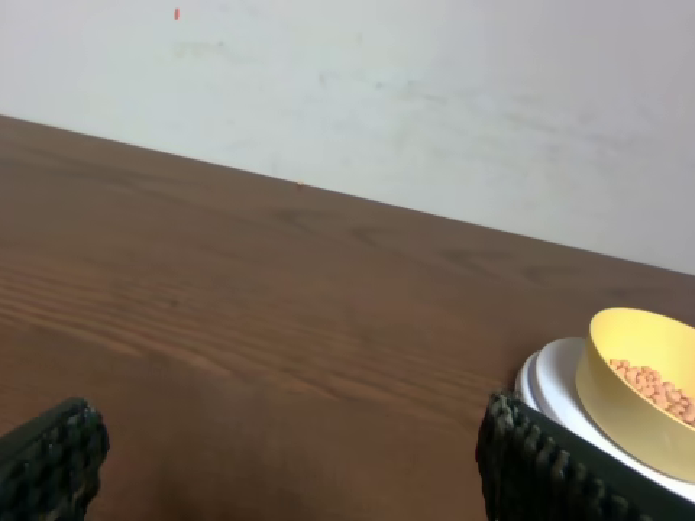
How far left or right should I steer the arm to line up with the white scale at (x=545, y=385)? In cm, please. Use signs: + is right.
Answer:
+17.1
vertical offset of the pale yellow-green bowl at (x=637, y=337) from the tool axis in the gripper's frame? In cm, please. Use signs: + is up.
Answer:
-12.7
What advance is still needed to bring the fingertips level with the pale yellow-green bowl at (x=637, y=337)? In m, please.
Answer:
0.210
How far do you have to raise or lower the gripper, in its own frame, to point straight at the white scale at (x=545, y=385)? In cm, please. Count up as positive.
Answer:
-14.6
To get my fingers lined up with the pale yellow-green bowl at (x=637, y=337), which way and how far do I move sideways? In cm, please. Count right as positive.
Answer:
+24.9
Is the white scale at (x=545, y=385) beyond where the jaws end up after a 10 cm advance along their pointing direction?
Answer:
Yes.
